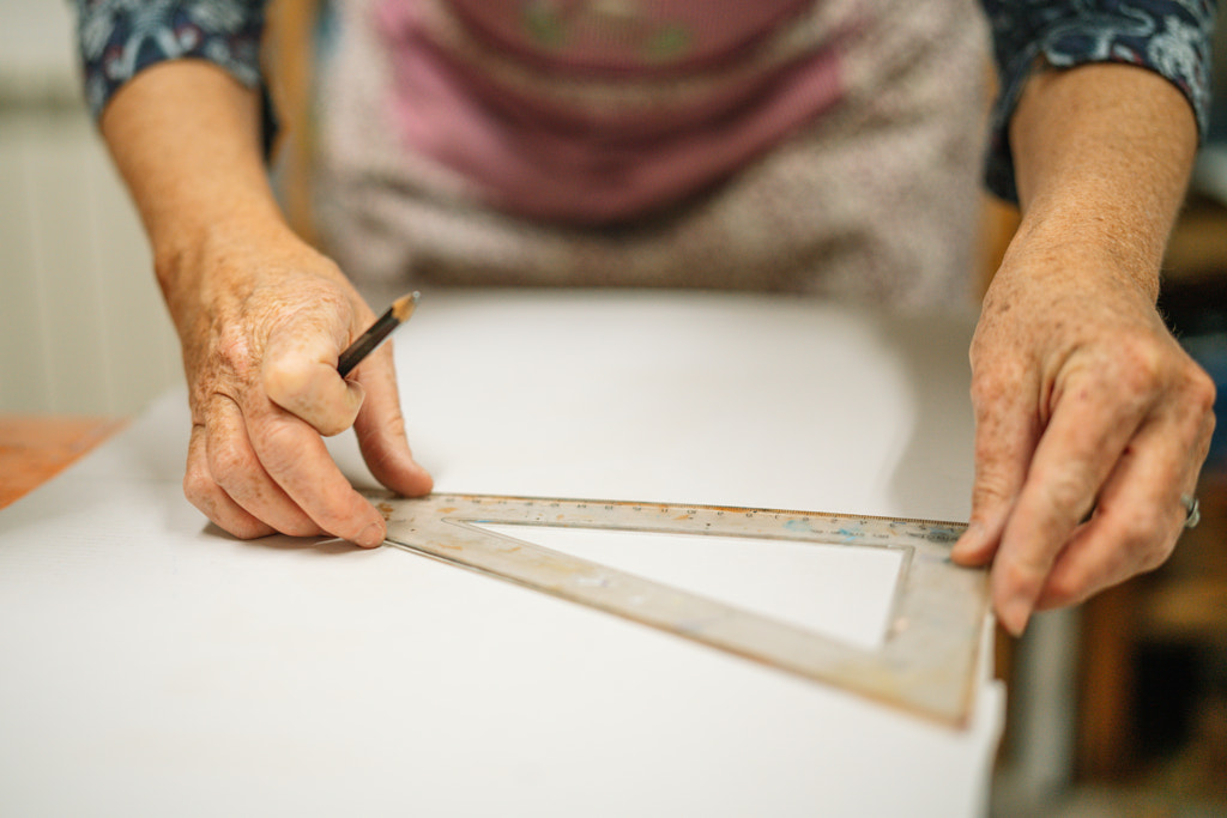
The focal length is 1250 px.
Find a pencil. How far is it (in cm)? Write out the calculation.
Pixel: (376, 333)
Edge pixels: (338, 370), (418, 294)
Span in the image = √((418 − 338)² + (370 − 294)²) = 110 px
Actual span ≈ 4.2 cm
Distance = focal length × actual span / span in the image = 1250 × 4.2 / 110 = 47.7 cm
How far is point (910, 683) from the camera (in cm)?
38.3
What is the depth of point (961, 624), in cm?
41.1
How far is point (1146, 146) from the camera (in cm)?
52.4
